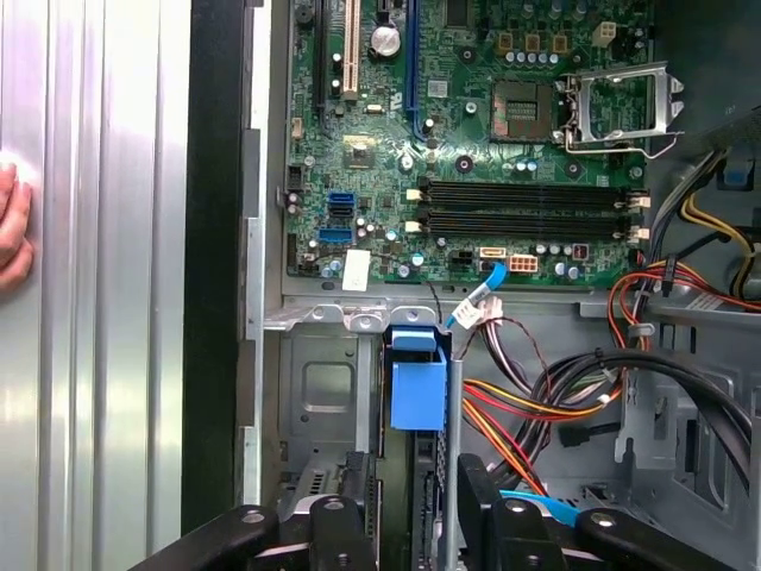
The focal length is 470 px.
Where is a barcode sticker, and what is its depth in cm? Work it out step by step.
Location: (358, 258)
Edges: (354, 290), (359, 250)
Apparent size = √((359 - 354)² + (290 - 250)²) = 40 px
Real size ≈ 2.3 cm
Distance = focal length × real size / apparent size = 470 × 2.3 / 40 = 27.0 cm
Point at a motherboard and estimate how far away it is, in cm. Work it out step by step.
Location: (440, 118)
Edges: (289, 137), (637, 144)
Apparent size = √((637 - 289)² + (144 - 137)²) = 348 px
Real size ≈ 23.2 cm
Distance = focal length × real size / apparent size = 470 × 23.2 / 348 = 31.3 cm
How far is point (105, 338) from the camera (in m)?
0.34
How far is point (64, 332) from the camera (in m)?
0.34
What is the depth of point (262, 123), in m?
0.17
